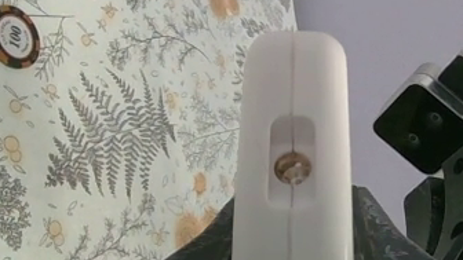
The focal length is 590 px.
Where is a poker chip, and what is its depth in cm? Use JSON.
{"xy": [11, 33], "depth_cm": 36.0}
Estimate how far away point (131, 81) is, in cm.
47.2
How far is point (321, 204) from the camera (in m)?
0.085
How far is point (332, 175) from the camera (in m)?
0.087
